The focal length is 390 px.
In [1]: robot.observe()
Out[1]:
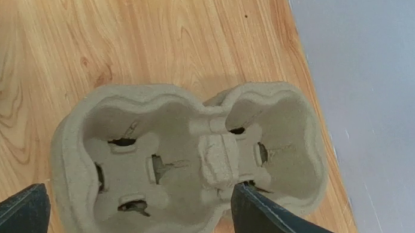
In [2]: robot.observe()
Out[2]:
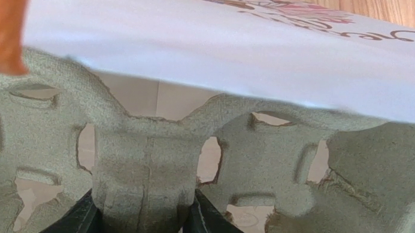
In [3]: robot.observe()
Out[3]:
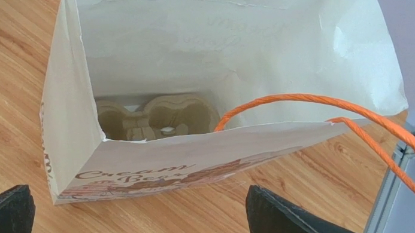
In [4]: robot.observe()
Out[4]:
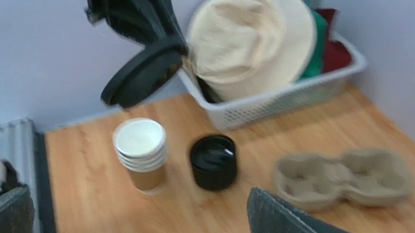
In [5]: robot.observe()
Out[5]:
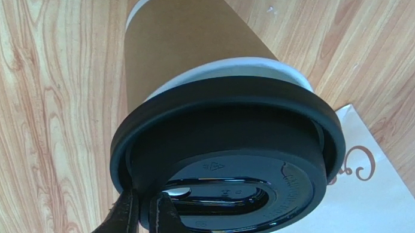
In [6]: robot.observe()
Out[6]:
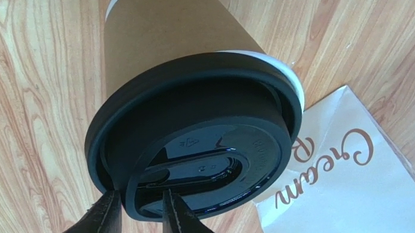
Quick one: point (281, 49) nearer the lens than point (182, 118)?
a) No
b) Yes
a
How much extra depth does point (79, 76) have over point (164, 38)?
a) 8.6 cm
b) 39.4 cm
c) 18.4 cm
a
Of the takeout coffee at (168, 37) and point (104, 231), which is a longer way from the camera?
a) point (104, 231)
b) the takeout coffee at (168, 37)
b
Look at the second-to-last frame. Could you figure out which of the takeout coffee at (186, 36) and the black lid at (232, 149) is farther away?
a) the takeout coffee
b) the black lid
a
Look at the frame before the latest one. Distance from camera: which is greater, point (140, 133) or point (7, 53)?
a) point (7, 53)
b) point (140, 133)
a
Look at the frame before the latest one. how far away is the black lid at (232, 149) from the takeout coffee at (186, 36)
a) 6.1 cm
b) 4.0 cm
a
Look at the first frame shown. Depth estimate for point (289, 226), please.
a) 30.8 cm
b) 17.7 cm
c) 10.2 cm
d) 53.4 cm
c
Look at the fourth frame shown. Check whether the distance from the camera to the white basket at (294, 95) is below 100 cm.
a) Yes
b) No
a
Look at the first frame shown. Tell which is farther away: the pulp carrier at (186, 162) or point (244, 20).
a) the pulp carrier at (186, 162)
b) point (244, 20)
b
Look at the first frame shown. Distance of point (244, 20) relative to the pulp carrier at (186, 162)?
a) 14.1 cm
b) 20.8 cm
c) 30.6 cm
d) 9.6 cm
b
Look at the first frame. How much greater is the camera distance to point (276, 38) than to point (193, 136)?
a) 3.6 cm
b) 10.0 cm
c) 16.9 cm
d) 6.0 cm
c
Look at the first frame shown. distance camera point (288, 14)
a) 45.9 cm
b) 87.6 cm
a
